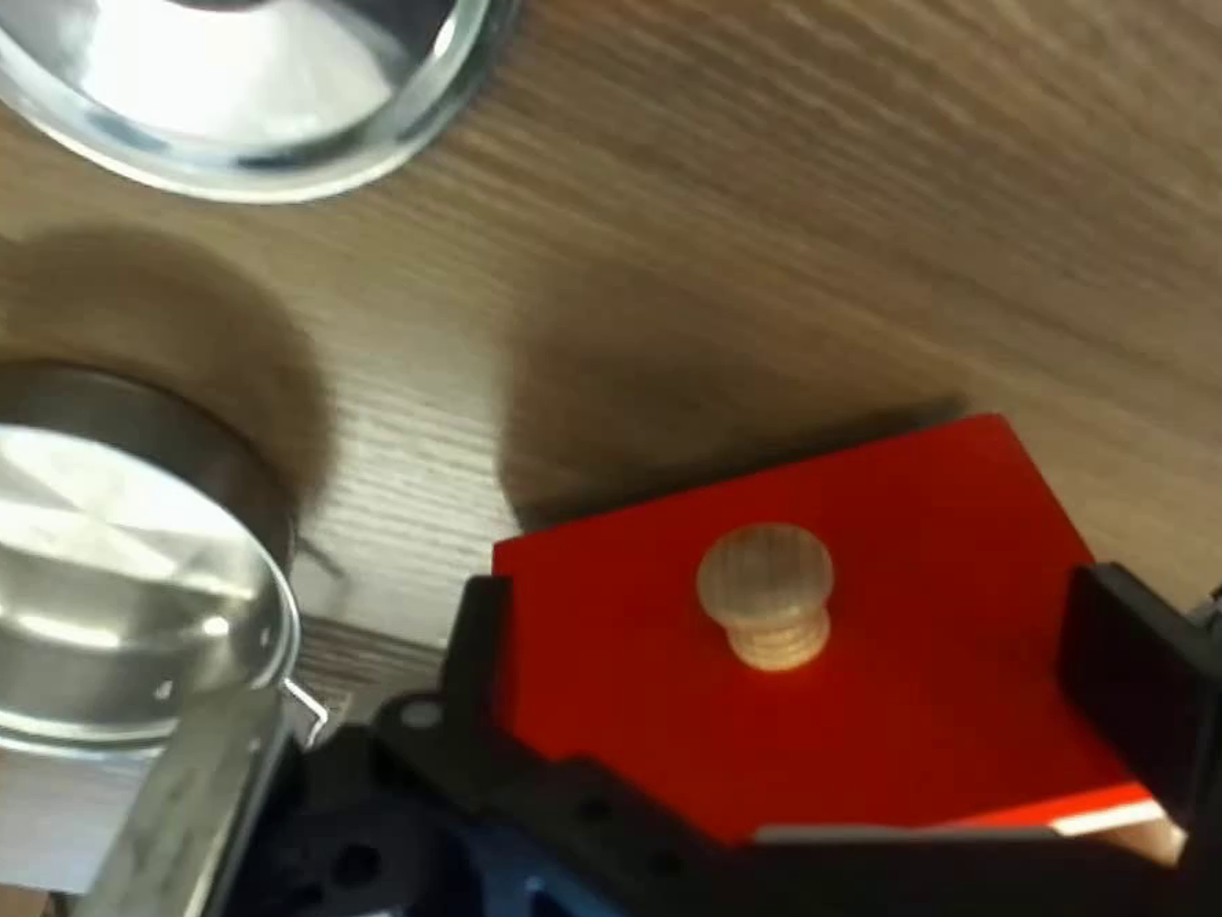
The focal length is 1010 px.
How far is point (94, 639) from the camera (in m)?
0.244
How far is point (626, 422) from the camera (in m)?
0.222
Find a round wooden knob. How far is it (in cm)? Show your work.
Location: (764, 587)
Edges: (765, 522), (765, 671)
Size in pixels = 671 - 522 = 149 px
Real size ≈ 2.8 cm
Depth = focal length * real size / size in pixels = 1010 * 2.8 / 149 = 19.0 cm
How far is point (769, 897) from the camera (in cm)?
7.7
